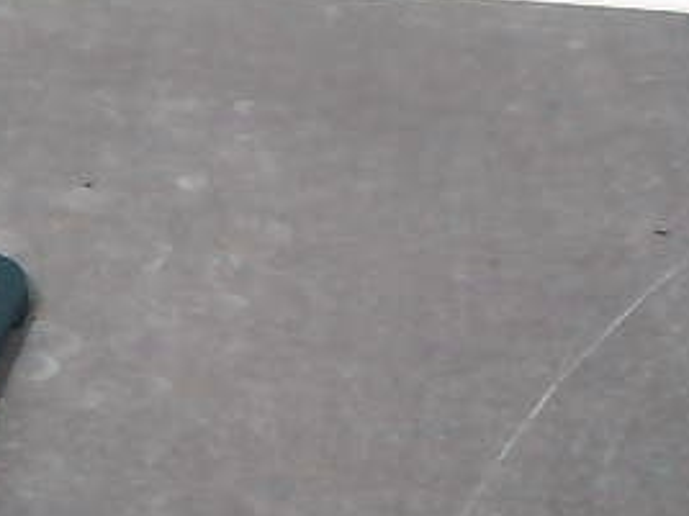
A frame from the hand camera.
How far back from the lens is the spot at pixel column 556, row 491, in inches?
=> 12.7 in
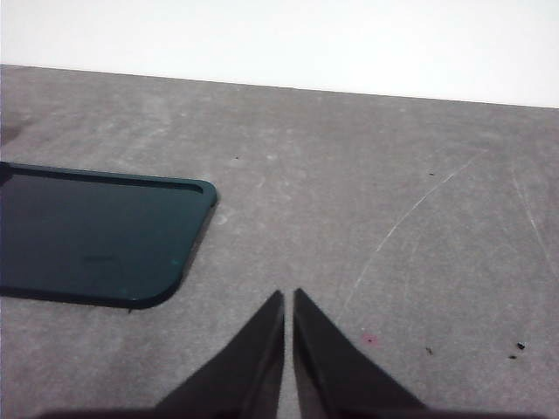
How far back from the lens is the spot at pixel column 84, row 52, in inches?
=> 26.4 in
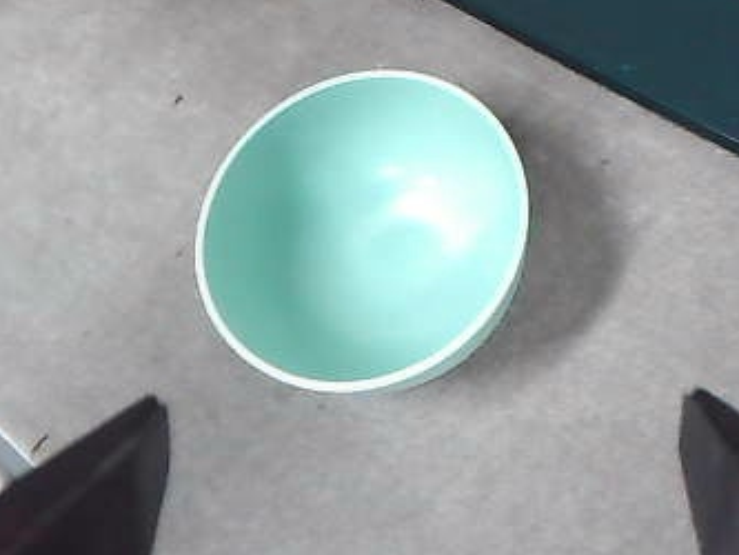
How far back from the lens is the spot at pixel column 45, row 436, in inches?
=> 16.4 in
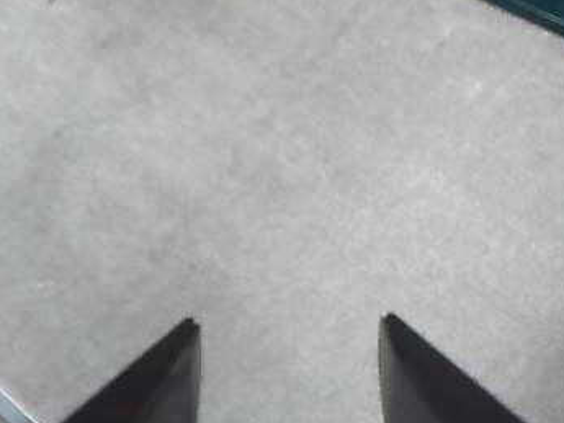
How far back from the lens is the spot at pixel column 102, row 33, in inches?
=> 14.0 in
